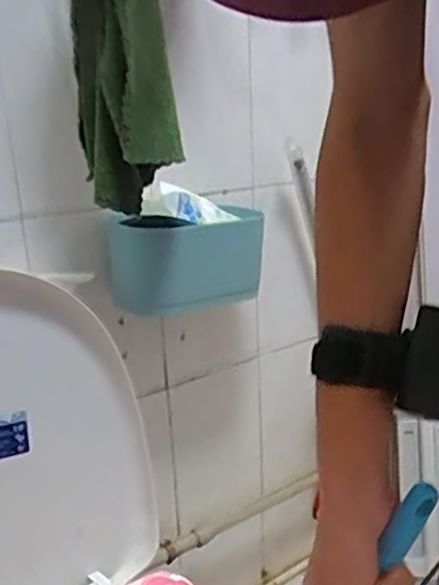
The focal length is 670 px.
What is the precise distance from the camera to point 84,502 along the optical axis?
0.798 meters

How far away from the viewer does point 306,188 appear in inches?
46.78

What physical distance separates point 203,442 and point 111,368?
41.9 cm

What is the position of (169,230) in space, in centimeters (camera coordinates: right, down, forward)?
(-6.5, -8.0, 91.7)

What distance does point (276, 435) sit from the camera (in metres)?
1.289

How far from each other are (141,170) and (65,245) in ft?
0.712

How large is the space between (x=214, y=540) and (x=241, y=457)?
159 millimetres

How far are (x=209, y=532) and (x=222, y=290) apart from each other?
0.478 meters

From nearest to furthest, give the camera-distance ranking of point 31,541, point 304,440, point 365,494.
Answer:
point 365,494 < point 31,541 < point 304,440

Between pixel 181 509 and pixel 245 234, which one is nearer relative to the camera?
pixel 245 234

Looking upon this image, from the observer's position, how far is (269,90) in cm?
114.7

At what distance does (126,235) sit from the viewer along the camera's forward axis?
0.952m

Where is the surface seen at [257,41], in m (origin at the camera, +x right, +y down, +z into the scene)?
(0.062, -0.392, 1.104)

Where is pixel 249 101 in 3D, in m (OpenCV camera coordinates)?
(0.051, -0.306, 1.129)

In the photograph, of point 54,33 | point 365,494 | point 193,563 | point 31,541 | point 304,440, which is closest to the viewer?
point 365,494

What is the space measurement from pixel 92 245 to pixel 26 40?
0.265 meters

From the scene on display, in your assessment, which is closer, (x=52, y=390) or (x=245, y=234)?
(x=52, y=390)

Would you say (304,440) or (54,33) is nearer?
(54,33)

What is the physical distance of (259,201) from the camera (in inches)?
47.27

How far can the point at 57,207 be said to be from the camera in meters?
0.960

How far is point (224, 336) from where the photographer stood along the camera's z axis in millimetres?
1193

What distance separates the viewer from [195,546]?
115.0 cm

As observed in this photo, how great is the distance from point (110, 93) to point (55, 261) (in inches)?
10.52
